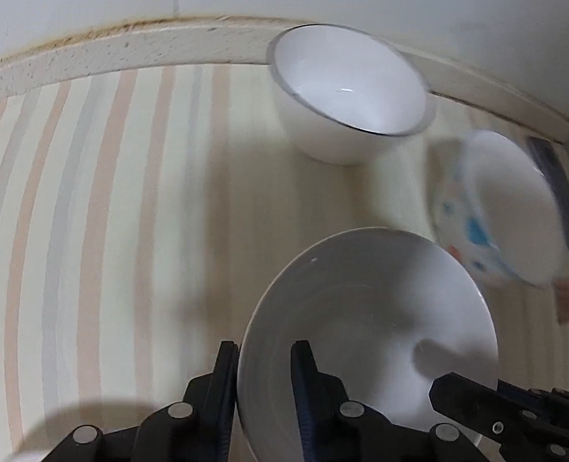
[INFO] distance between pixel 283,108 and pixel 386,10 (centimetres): 13.9
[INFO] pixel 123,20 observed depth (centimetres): 19.1
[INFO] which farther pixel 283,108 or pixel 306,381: pixel 283,108
